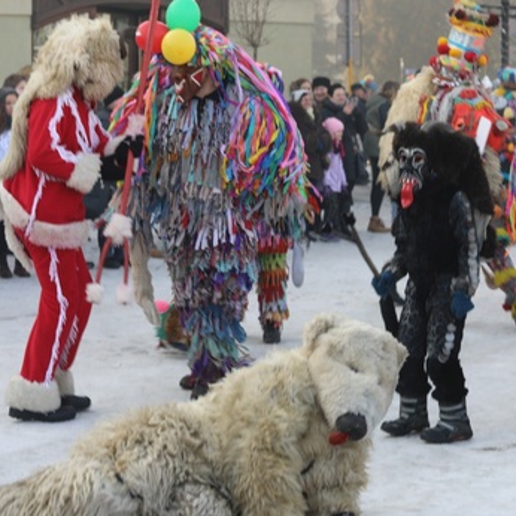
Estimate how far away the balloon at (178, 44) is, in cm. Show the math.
Edges: (178, 28), (178, 65)
Physical size ≈ 18.7 cm
Apparent size = 65 − 28 = 37 px
Focal length ≈ 1410 px
Distance = focal length × physical size / apparent size = 1410 × 18.7 / 37 = 712.6 cm
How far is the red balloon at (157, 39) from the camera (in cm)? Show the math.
Edges: (163, 22), (153, 52)
Physical size ≈ 16.2 cm
Apparent size = √((163 − 153)² + (52 − 22)²) = 32 px
Distance = focal length × physical size / apparent size = 1410 × 16.2 / 32 = 713.8 cm
